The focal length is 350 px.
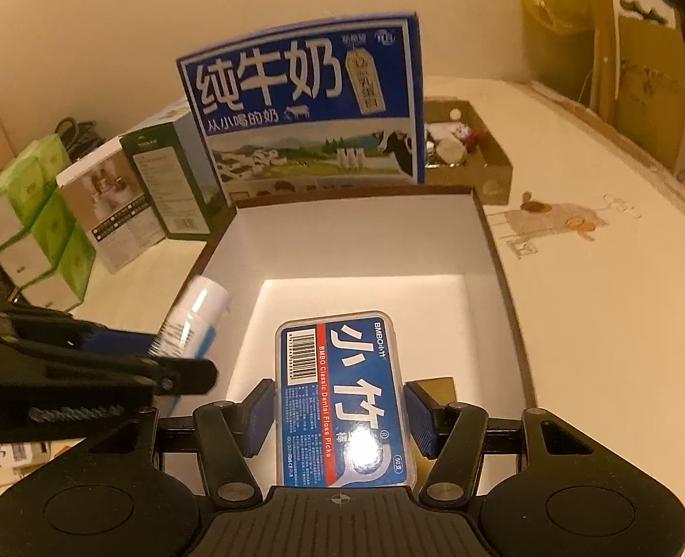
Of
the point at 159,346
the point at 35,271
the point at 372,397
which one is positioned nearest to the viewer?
the point at 372,397

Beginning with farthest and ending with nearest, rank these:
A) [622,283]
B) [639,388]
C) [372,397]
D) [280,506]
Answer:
[622,283]
[639,388]
[372,397]
[280,506]

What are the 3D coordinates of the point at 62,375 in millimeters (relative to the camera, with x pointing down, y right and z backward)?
(28, -87, -82)

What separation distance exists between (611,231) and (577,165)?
0.691 feet

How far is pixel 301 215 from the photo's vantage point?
36.1 centimetres

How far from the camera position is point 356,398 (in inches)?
4.84

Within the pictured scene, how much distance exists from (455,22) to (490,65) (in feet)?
0.625

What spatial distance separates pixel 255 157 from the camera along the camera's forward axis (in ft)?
1.113

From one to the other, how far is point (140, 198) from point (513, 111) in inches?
33.38

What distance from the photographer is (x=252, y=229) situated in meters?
0.373

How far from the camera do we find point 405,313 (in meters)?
0.364

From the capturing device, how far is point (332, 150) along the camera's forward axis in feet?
1.047

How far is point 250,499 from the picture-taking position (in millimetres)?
53

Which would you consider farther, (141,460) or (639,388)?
(639,388)

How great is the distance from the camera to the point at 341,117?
29.4cm

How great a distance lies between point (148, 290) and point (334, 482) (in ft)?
1.507

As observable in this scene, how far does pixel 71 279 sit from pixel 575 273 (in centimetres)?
73.0

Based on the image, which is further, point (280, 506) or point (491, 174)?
point (491, 174)

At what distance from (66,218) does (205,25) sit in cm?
75.0

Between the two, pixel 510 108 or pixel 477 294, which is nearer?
pixel 477 294

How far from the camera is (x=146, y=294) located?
45.8 cm

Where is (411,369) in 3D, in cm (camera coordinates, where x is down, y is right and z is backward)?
(8.3, 6.3, -31.6)

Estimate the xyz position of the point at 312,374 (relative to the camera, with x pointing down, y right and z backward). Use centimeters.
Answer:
(3.6, -1.1, -13.1)
